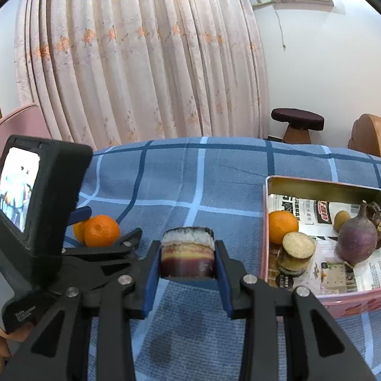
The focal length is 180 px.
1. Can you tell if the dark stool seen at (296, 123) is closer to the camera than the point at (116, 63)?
no
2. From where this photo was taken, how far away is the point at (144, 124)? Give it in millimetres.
roughly 1096 millimetres
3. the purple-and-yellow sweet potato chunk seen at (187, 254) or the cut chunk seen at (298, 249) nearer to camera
the purple-and-yellow sweet potato chunk
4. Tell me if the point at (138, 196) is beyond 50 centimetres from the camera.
no
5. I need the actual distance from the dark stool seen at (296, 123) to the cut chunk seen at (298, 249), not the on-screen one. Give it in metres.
roughly 1.882 metres
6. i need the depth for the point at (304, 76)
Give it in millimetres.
roughly 1548 millimetres
